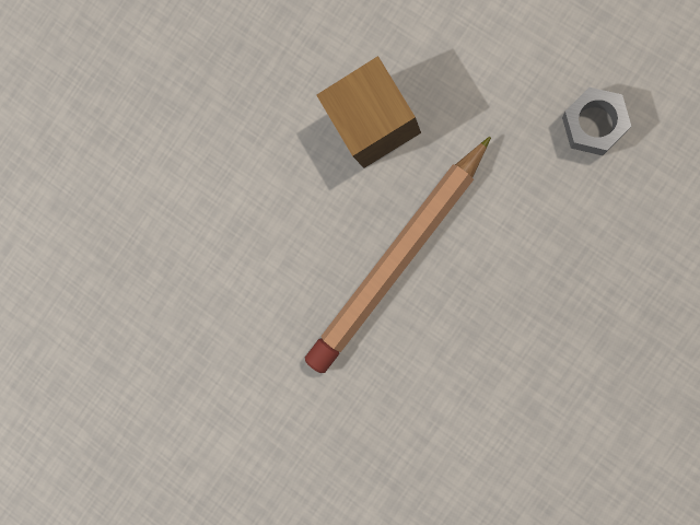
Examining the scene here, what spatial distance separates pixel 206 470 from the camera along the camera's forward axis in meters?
0.277

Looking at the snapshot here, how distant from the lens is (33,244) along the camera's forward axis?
0.293m

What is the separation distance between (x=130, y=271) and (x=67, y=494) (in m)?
0.086

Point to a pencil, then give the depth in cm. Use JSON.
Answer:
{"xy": [395, 260], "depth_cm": 26.0}

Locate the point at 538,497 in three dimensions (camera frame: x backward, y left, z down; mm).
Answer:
(-256, -64, 80)

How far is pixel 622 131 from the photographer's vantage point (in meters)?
0.247

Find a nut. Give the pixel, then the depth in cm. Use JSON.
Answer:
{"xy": [604, 103], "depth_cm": 25.2}

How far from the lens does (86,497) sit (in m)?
0.285

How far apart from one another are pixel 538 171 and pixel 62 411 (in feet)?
0.642

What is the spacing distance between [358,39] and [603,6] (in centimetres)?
8.7

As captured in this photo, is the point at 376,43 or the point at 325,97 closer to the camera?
the point at 325,97

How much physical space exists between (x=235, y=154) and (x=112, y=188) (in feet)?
0.162

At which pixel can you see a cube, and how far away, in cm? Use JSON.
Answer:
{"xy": [370, 113], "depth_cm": 24.8}

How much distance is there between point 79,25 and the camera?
0.294 meters

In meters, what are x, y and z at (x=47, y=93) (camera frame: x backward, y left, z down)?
(-0.295, 0.116, -0.065)

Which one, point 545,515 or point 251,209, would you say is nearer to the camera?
point 545,515

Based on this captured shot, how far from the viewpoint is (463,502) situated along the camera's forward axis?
26.1 centimetres

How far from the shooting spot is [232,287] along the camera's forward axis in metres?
0.279

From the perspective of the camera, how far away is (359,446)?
26.8cm
